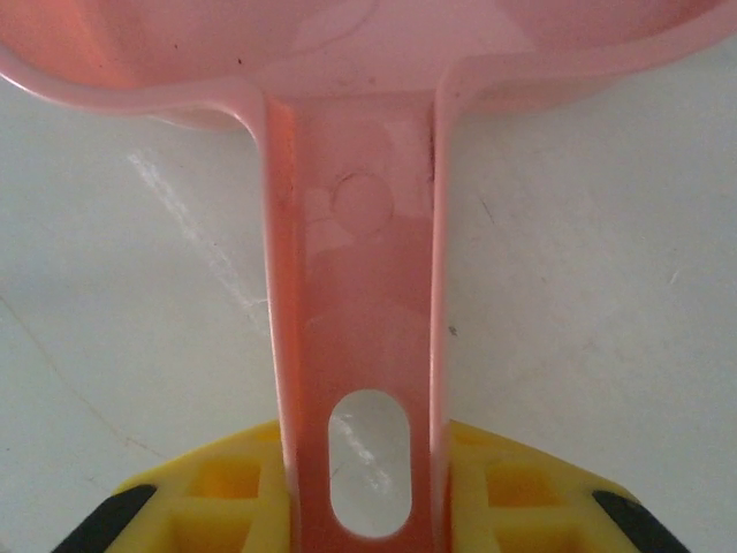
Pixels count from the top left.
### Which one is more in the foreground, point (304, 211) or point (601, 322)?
point (304, 211)

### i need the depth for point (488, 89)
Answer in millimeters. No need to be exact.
62

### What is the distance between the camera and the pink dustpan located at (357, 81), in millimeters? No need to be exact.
98

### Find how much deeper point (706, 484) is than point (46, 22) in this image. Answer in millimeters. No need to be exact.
27

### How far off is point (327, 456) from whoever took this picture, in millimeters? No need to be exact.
75

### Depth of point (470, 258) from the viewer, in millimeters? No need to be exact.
104

